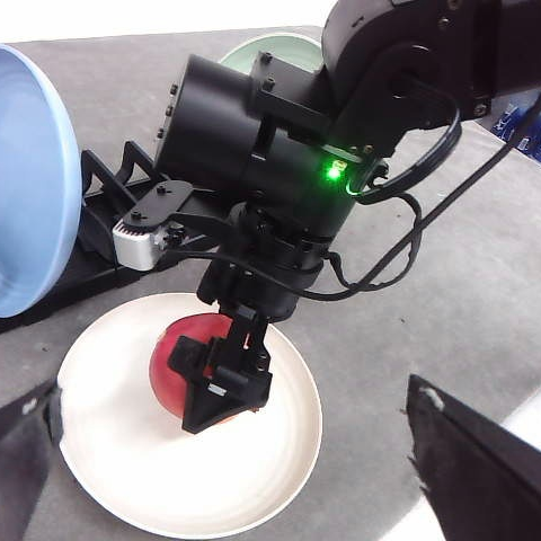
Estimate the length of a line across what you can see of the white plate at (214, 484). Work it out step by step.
Physical size ≈ 19.8 cm
Edge pixels: (61, 368), (311, 470)
Apparent size = sqrt((311 - 61)^2 + (470 - 368)^2) = 270 px
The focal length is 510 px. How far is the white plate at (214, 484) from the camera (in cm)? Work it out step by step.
Distance = focal length * physical size / apparent size = 510 * 19.8 / 270 = 37.4 cm
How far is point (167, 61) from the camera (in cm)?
83.7
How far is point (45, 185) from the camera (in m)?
0.37
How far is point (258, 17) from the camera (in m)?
1.03
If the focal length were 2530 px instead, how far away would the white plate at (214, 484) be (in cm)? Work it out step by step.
Distance = focal length * physical size / apparent size = 2530 * 19.8 / 270 = 185.5 cm
